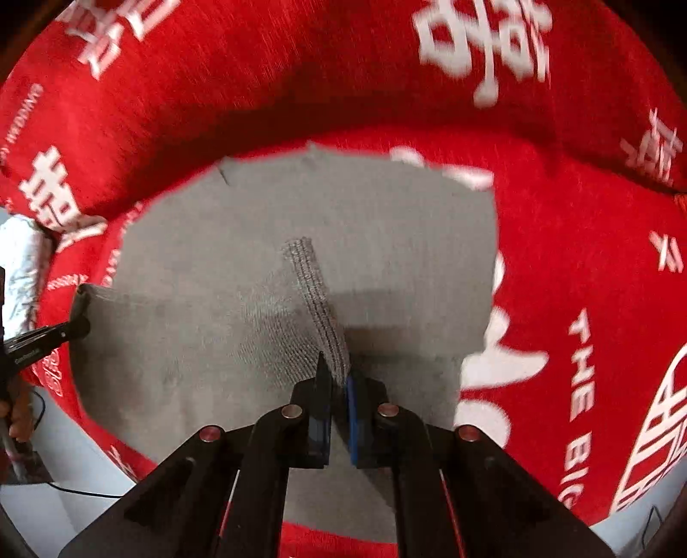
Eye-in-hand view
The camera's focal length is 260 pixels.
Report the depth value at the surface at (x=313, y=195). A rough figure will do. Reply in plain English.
From where the picture was taken, the surface at (x=313, y=195) is about 24 centimeters away.
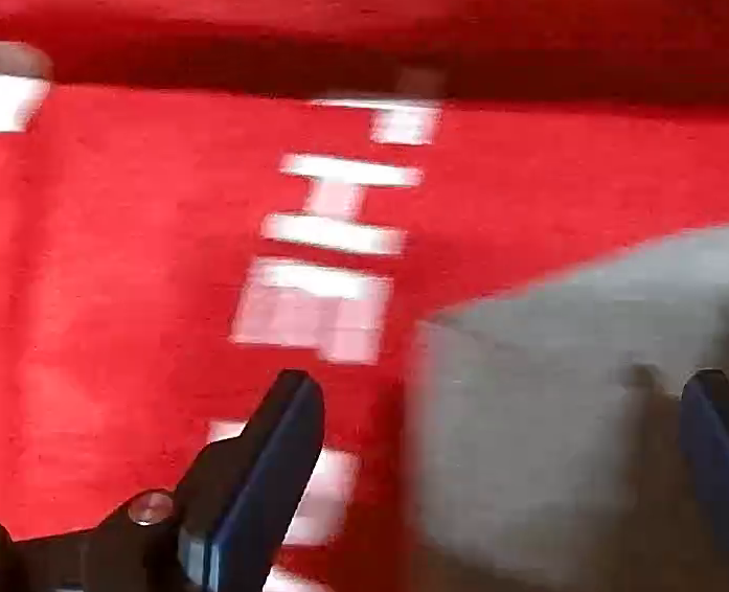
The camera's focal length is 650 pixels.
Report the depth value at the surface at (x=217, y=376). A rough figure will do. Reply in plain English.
From where the picture was taken, the surface at (x=217, y=376) is about 17 centimeters away.
